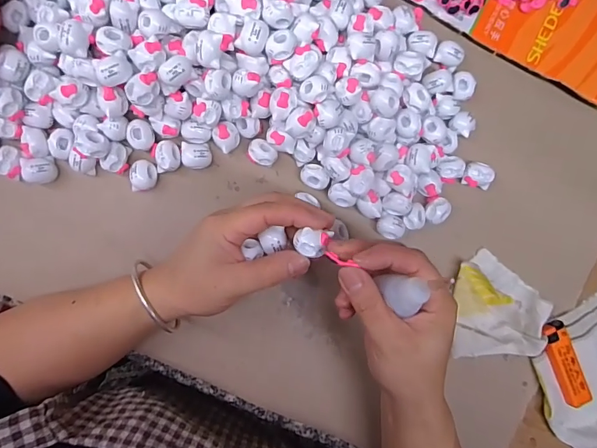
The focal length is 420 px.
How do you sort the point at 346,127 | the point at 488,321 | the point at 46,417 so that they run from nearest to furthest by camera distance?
the point at 46,417, the point at 346,127, the point at 488,321

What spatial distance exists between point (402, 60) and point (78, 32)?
0.257m

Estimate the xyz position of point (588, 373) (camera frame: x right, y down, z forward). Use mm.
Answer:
(286, 148, 425)

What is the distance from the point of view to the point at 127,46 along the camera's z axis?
30.8 centimetres

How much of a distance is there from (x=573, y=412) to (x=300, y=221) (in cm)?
35.2

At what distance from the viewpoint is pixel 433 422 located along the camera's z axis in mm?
294

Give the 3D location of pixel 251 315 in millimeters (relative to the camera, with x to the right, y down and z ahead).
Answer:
(-42, 82, 372)

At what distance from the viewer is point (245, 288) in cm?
28.7

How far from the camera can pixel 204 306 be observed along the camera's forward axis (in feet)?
0.951

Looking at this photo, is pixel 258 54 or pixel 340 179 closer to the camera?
pixel 258 54

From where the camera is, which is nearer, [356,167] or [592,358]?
[356,167]

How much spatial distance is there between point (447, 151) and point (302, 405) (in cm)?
27.2

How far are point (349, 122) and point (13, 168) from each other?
0.280m

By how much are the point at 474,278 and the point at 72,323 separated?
345mm

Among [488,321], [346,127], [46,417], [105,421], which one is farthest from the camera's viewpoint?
[488,321]

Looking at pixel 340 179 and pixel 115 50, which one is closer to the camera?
pixel 115 50

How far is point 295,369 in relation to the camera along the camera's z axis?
39.2 cm

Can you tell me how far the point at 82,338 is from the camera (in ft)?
1.017

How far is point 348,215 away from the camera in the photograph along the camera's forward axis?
0.386m

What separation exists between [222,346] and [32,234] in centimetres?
19.8

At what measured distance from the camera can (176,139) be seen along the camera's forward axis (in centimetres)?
35.4

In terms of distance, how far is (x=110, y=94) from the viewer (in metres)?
0.320

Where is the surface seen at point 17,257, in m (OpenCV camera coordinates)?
(-0.251, 0.030, 0.361)
